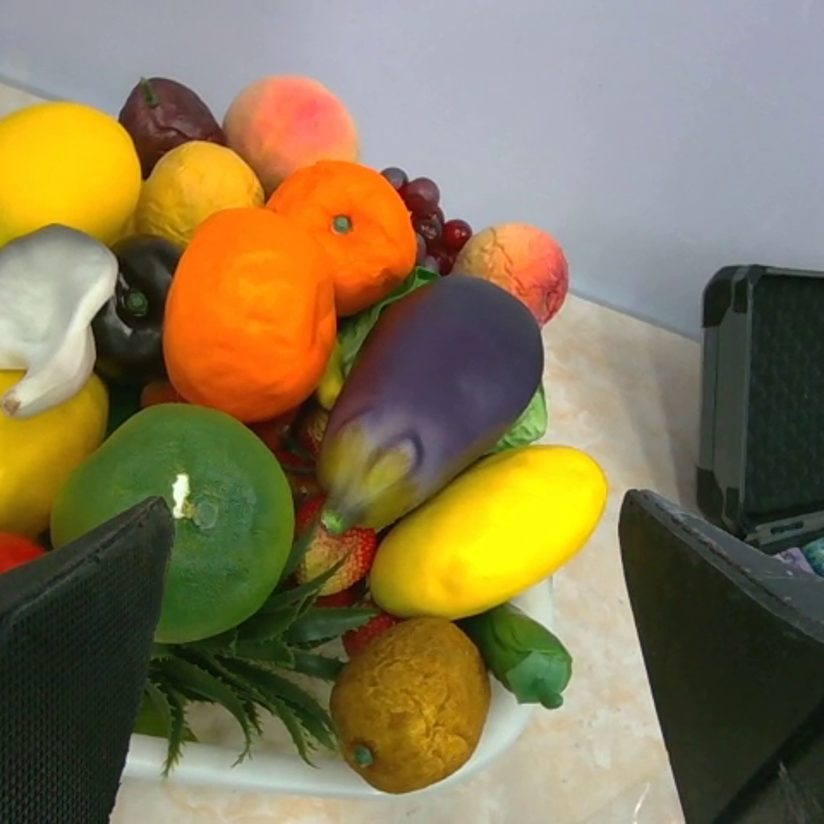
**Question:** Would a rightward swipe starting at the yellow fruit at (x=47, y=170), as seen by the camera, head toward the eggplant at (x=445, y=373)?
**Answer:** yes

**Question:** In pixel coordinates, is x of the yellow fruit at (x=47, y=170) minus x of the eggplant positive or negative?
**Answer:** negative

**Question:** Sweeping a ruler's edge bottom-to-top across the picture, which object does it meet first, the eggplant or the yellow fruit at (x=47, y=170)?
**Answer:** the eggplant

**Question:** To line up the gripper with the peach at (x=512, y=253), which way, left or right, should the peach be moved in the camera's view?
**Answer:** left

